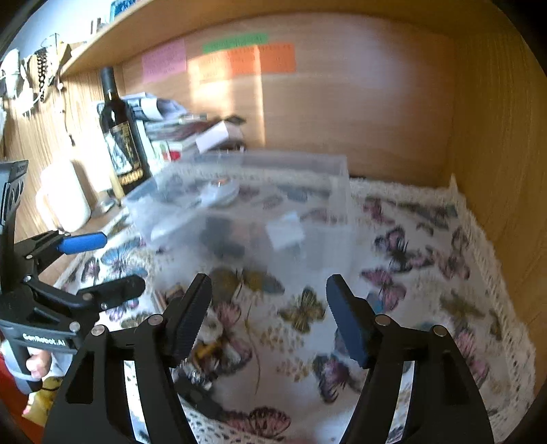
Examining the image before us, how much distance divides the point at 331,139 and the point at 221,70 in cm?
26.3

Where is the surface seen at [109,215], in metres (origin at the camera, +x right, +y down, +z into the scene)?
(-0.326, -0.022, 0.342)

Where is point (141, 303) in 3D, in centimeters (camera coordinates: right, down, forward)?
(-13.5, 8.1, 18.2)

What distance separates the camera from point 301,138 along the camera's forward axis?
38.4cm

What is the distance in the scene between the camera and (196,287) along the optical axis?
0.303 feet

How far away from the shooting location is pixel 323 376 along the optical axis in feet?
0.412

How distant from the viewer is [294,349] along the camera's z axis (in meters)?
0.146

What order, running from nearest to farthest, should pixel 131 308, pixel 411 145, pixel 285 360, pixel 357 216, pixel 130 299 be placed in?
pixel 130 299, pixel 285 360, pixel 131 308, pixel 357 216, pixel 411 145

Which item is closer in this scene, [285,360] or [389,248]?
[285,360]

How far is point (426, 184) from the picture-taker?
34.3 cm

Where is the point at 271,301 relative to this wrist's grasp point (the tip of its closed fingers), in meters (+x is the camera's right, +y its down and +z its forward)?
(0.001, 0.031, 0.054)

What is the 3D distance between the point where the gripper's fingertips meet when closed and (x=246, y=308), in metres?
0.066

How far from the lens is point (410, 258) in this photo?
205 millimetres

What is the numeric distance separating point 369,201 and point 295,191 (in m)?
0.121

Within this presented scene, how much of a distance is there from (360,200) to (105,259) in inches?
15.31

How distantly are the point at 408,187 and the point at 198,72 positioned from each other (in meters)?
0.472

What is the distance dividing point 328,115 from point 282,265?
29.4 cm

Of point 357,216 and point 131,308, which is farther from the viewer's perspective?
point 357,216

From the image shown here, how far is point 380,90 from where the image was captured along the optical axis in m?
0.278

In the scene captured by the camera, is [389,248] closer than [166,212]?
No

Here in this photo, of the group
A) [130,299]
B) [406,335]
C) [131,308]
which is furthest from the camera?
[131,308]

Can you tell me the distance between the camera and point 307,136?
0.378 meters

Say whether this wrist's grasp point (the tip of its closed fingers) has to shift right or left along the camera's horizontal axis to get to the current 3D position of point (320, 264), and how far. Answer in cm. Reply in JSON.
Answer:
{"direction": "right", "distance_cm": 4.5}

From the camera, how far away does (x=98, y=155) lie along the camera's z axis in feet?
1.134

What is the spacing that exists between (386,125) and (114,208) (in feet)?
1.870

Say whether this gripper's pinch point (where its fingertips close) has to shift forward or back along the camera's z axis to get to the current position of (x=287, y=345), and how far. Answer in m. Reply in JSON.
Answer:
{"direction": "forward", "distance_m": 0.021}

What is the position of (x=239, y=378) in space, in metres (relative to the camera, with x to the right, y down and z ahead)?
(-0.022, 0.115, 0.128)
